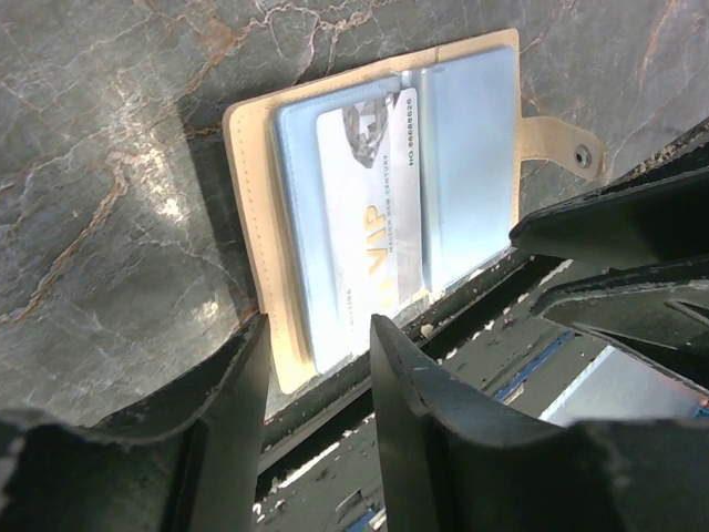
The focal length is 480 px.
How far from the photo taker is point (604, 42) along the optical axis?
0.904ft

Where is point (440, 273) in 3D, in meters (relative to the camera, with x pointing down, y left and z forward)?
(0.003, -0.038, 0.218)

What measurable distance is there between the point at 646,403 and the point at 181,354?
1.831 feet

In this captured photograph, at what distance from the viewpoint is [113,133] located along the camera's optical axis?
0.123 m

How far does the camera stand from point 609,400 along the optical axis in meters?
0.456

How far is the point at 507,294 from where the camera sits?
0.292 m

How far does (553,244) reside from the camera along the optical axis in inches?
6.81

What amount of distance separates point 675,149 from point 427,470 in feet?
1.391

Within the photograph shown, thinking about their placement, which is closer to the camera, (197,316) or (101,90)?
(101,90)

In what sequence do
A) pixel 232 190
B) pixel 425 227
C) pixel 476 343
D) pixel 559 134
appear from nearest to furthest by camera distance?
pixel 232 190
pixel 425 227
pixel 559 134
pixel 476 343

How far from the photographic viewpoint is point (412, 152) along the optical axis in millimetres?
183

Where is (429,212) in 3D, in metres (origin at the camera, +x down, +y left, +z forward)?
(-0.022, -0.030, 0.200)

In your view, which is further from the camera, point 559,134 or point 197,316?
point 559,134

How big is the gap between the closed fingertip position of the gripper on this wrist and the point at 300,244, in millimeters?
28

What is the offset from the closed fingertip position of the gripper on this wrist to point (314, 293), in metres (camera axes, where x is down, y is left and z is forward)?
(-0.010, 0.003, 0.016)

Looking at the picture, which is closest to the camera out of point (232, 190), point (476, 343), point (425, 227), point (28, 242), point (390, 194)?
point (28, 242)

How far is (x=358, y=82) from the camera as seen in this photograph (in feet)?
0.540

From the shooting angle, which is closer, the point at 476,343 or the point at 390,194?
the point at 390,194

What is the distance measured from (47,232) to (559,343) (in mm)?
322

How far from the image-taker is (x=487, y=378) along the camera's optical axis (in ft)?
0.971

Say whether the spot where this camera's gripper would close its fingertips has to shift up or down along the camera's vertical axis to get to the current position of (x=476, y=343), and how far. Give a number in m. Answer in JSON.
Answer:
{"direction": "down", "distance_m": 0.024}

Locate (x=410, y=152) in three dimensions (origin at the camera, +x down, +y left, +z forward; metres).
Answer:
(-0.043, -0.021, 0.182)

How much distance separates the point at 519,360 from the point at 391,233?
0.174 meters

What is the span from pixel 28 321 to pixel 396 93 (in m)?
0.135

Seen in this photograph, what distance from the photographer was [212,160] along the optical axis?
0.143m

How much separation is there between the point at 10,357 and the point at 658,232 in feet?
0.667

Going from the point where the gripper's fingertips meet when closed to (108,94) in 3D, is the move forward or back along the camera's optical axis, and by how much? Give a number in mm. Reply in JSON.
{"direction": "back", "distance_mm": 29}
